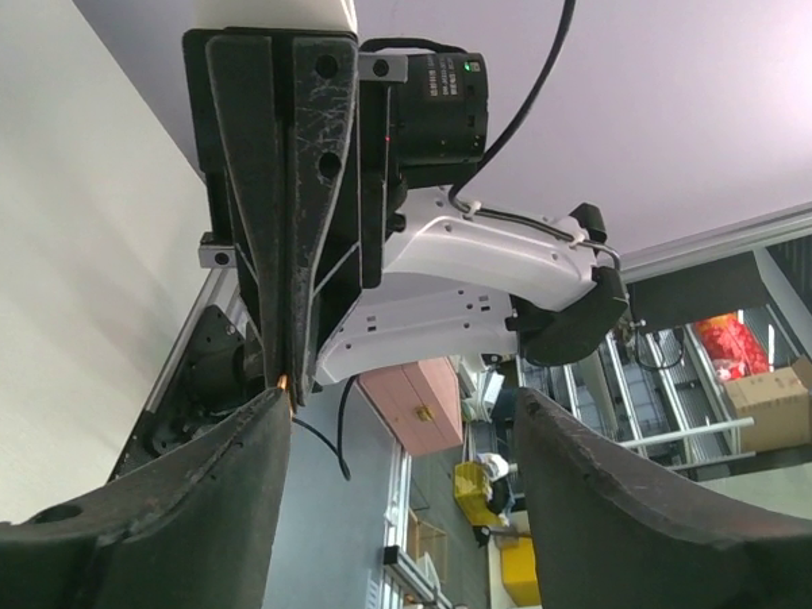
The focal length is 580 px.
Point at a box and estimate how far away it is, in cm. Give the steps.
Pixel: (768, 397)
Edge pixels: (770, 373), (789, 446)
Size in pixels = sqrt((789 - 770)**2 + (446 - 373)**2) = 75 px
Real size ~ 54.0 cm
Distance = focal length * real size / size in pixels = 580 * 54.0 / 75 = 417.6 cm
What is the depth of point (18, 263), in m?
0.46
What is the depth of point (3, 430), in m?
0.41
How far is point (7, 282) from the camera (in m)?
0.45
